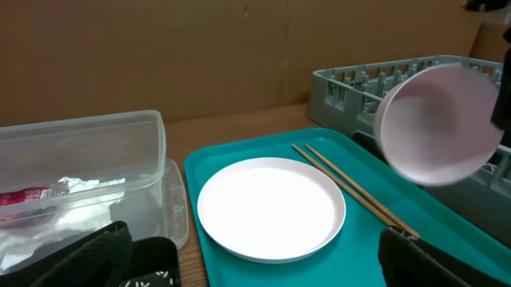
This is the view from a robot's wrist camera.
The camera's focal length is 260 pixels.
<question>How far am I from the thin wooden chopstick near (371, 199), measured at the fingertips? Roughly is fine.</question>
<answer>31 cm</answer>
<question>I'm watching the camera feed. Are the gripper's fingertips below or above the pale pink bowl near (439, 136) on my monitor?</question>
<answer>below</answer>
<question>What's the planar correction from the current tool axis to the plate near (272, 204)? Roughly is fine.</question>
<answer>right: 2 cm and down: 15 cm</answer>
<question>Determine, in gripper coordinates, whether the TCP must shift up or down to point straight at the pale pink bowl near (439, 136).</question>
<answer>down</answer>
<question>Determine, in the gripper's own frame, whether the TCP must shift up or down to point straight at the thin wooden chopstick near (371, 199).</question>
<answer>down</answer>
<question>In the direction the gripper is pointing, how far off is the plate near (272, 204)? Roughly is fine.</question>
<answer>21 cm</answer>
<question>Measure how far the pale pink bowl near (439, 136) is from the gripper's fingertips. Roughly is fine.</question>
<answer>30 cm</answer>
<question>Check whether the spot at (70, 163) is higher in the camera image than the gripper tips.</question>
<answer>yes</answer>
